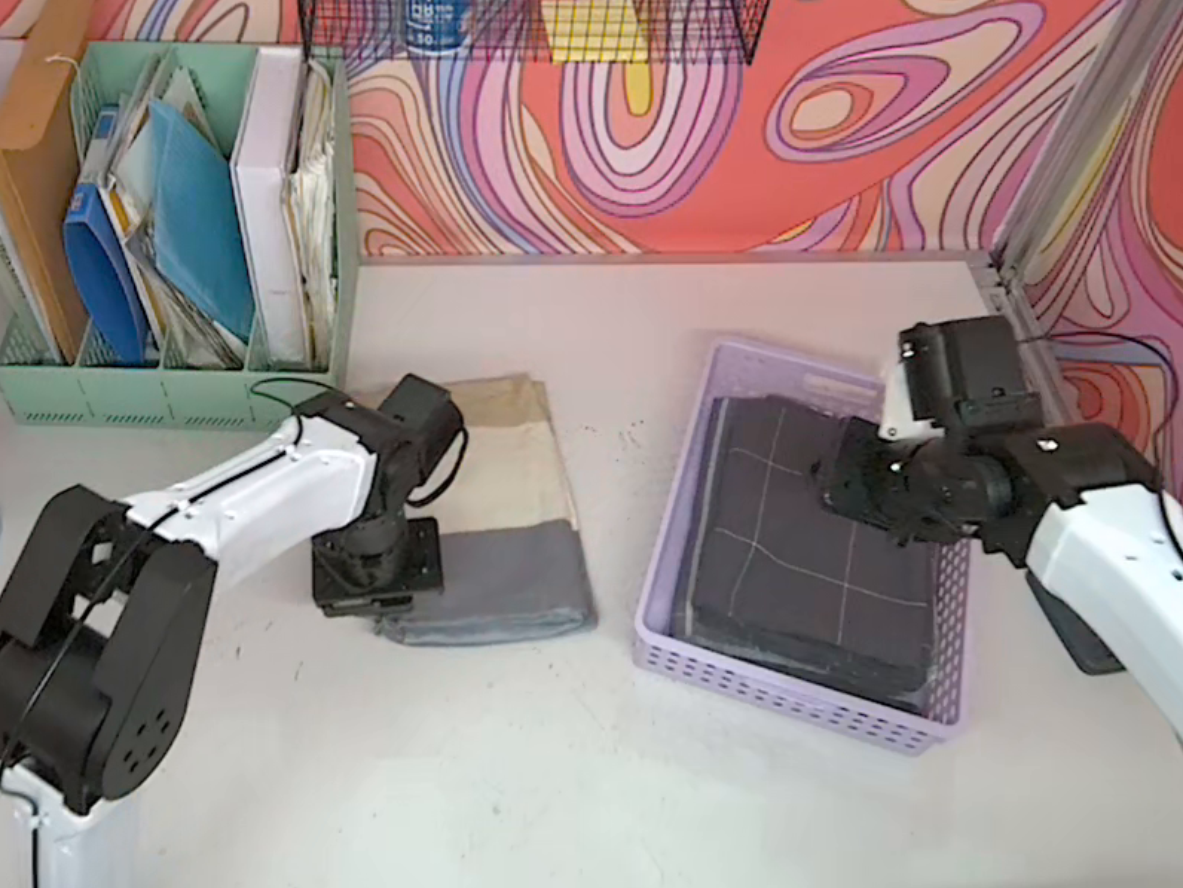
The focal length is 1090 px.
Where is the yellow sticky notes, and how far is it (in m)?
(614, 26), 0.930 m
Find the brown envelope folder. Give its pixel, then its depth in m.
(33, 148), 0.838 m
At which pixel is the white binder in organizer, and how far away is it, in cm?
(272, 116), 97.6 cm
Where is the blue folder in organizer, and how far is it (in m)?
(107, 274), 0.997 m
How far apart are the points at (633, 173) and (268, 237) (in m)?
0.428
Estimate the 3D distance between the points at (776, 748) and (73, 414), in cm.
71.7
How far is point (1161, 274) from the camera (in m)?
1.013
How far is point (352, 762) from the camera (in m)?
0.897
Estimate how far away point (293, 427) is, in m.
0.674
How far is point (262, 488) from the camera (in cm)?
60.7
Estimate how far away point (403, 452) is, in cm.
70.9
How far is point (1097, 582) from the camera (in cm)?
53.4
